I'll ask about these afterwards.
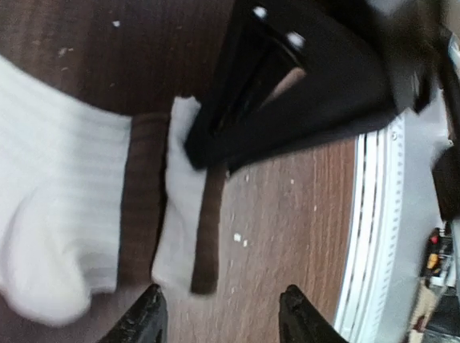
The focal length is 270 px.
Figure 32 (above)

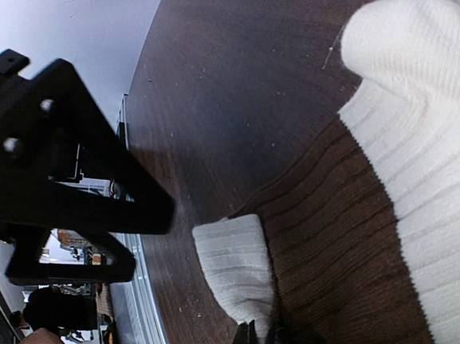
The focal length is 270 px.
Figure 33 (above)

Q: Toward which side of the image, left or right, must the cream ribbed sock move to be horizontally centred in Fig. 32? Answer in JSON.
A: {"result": "right"}
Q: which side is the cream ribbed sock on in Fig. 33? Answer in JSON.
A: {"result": "right"}
